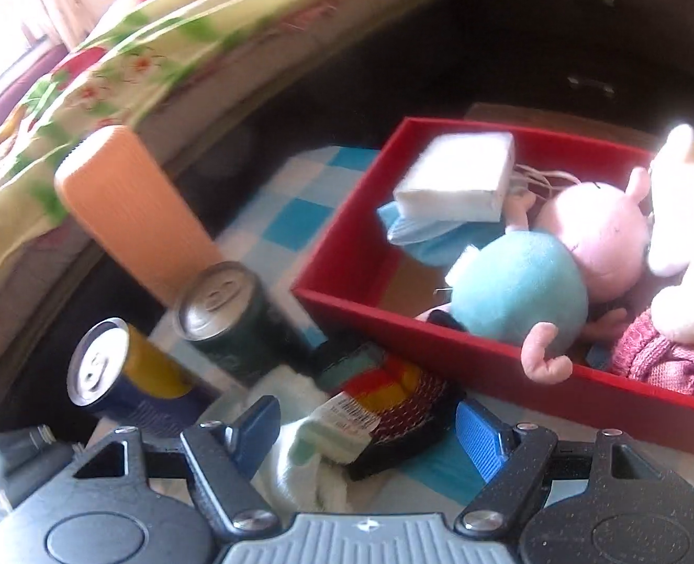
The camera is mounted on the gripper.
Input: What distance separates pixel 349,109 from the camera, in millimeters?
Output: It's roughly 534 millimeters from the lens.
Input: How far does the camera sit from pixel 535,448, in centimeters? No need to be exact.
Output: Depth: 7 centimeters.
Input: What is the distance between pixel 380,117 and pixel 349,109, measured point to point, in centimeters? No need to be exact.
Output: The distance is about 7 centimeters.
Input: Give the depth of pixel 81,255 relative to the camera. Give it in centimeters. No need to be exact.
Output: Maybe 34 centimeters.
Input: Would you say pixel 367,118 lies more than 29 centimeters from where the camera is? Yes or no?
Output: yes
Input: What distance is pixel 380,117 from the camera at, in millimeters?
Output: Pixel 380,117 sits about 586 millimeters away.
